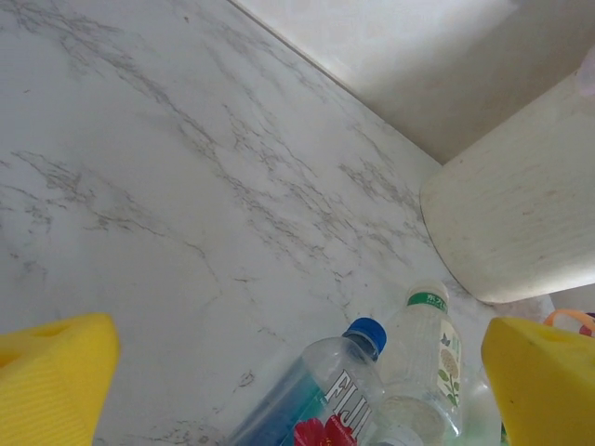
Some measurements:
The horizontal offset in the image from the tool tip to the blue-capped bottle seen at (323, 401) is 13 mm right.
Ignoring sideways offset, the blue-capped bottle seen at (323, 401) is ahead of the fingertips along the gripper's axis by 64 mm.
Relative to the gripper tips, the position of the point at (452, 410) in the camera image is lower.
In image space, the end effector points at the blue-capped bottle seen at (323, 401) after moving down.
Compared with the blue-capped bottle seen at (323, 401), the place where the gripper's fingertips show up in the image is higher.
